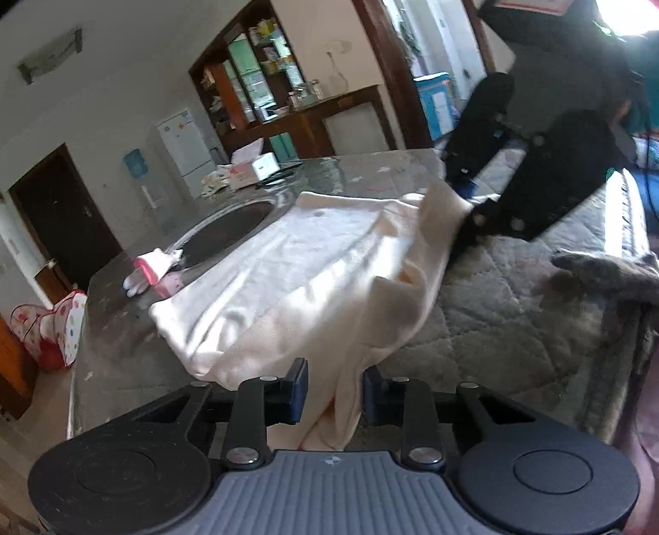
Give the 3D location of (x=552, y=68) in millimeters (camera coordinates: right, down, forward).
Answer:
(134, -126, 125)

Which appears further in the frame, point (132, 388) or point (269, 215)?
point (269, 215)

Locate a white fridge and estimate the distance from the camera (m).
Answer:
(187, 141), 3.571 m

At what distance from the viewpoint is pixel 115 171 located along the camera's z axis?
133.37 inches

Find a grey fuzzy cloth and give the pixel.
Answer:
(606, 276)

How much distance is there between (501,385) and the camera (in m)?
0.139

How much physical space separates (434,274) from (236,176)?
739 mm

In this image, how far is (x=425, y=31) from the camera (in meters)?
2.947

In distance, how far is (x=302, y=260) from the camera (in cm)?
32.0

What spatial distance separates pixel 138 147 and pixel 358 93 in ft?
10.484

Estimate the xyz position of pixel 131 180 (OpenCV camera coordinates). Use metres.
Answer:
(-2.688, -1.237, 3.543)

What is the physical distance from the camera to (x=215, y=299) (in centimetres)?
31.7

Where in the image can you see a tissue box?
(252, 169)

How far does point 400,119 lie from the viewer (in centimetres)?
215.3

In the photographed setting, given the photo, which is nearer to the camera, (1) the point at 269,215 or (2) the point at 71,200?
(1) the point at 269,215

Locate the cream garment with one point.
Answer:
[316, 272]

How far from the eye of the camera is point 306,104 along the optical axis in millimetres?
2218

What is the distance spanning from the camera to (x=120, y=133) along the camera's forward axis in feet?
10.800

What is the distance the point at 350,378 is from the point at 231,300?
0.184 metres

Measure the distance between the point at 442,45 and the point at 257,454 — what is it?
4.277 metres

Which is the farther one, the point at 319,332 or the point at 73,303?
the point at 73,303
